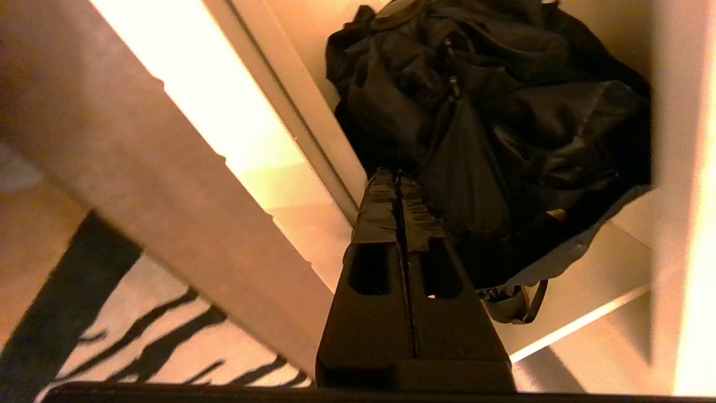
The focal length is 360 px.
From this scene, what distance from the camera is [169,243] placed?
1.864ft

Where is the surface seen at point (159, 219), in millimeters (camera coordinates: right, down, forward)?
(-304, 26, 544)

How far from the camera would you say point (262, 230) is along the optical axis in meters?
0.598

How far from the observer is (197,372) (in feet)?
2.385

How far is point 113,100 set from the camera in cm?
44.9

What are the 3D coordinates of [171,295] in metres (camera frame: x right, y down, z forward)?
(-0.326, 0.162, 0.619)

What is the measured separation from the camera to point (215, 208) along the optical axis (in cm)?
55.6

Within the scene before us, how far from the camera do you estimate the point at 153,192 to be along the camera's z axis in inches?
20.51

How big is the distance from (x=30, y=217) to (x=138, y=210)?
13.6 centimetres

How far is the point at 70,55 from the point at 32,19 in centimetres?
4.3

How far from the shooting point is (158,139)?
1.593ft

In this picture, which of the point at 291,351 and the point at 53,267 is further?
the point at 291,351

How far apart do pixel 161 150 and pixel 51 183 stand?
15.2 cm

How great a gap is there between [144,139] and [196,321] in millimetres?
354

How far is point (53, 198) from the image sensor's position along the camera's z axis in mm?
492

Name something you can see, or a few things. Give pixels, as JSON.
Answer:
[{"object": "crumpled black fabric bag", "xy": [491, 129]}]
